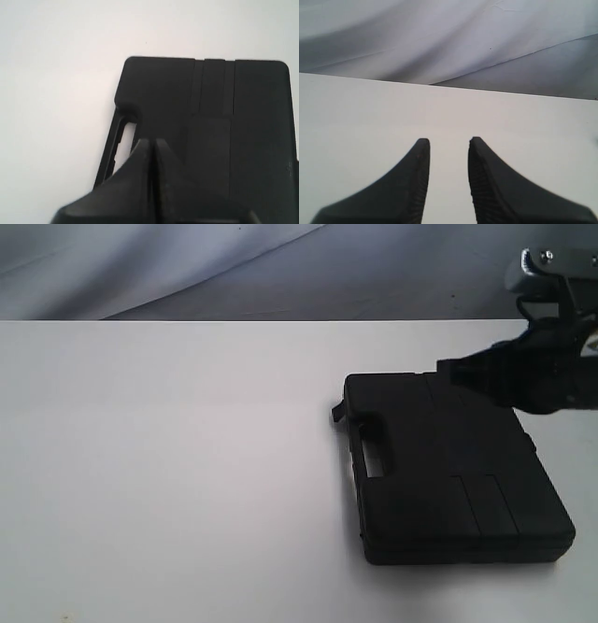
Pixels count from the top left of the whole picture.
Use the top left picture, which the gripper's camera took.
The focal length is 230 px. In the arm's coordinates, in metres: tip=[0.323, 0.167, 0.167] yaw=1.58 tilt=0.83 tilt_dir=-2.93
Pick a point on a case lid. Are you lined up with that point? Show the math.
Case lid: pixel (205, 106)
Where the gripper would land if it went straight down: (177, 195)
Gap right in the picture ≈ 0.041 m
Gap up in the picture ≈ 0.095 m
Picture right, in the arm's axes = (cos(yaw), sin(yaw)) = (cos(1.58), sin(1.58)) = (-0.009, 1.000)
Picture up, in the arm's axes = (-sin(yaw), cos(yaw)) = (-1.000, -0.009)
Move = gap right × picture right + gap up × picture up = 0.041 × (-0.009, 1.000) + 0.095 × (-1.000, -0.009) = (-0.095, 0.040) m
Target = tip + move = (0.323, 0.167) + (-0.095, 0.040) = (0.228, 0.207) m
Distance to move = √((-0.095)² + 0.040²) = 0.103 m
Lined up (within 0.02 m)? 0.103 ≥ 0.02, so no
